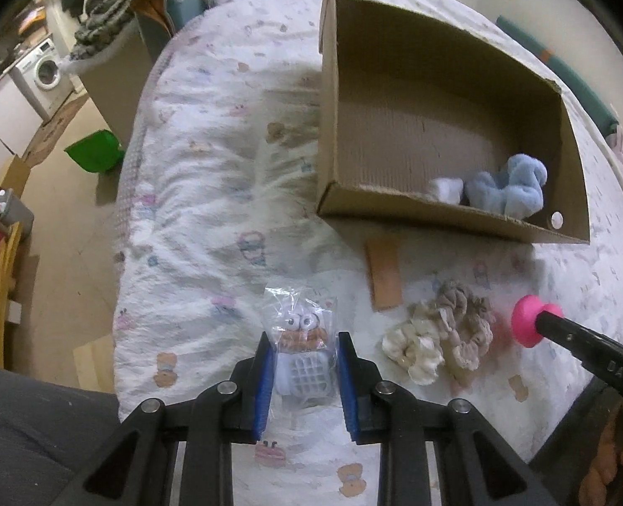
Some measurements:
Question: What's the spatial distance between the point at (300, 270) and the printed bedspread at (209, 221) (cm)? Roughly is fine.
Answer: 8

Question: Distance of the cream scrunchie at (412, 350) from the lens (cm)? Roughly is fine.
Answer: 16

